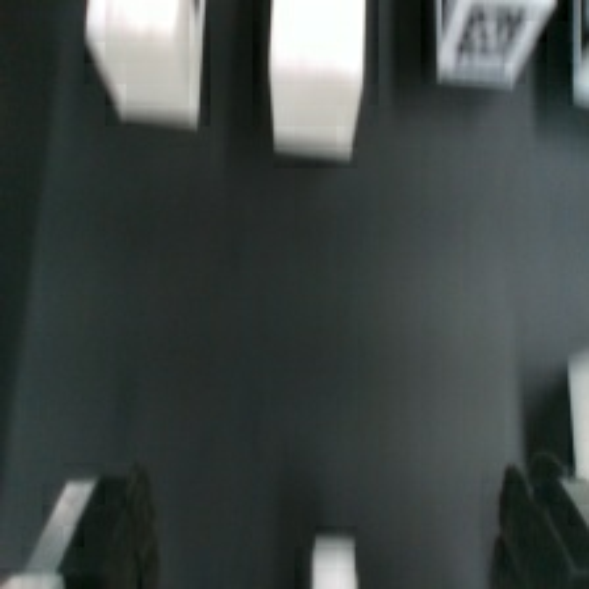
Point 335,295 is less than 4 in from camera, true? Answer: Nope
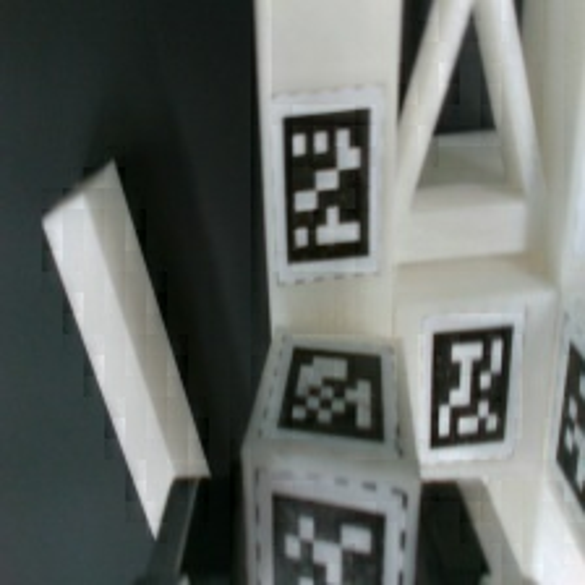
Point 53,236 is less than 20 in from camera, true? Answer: Yep
